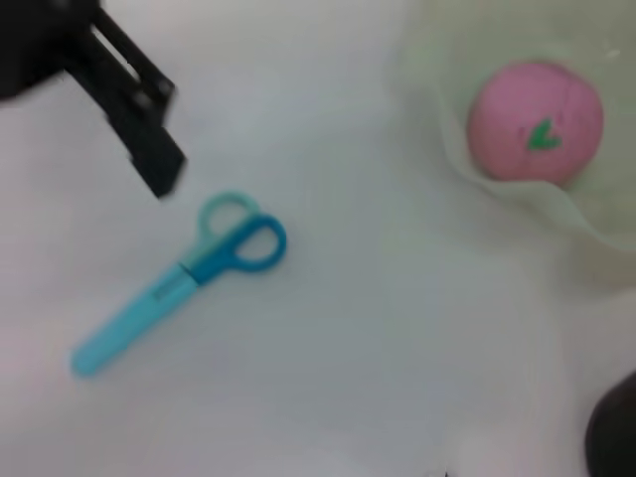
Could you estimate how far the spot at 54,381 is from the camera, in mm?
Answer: approximately 282 millimetres
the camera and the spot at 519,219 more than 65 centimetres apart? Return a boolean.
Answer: false
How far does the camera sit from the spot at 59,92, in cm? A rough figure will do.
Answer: approximately 36 centimetres
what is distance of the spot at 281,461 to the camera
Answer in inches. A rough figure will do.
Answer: approximately 11 inches
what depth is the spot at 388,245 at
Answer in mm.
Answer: approximately 319 millimetres
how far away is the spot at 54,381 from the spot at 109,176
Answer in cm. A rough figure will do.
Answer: approximately 12 centimetres
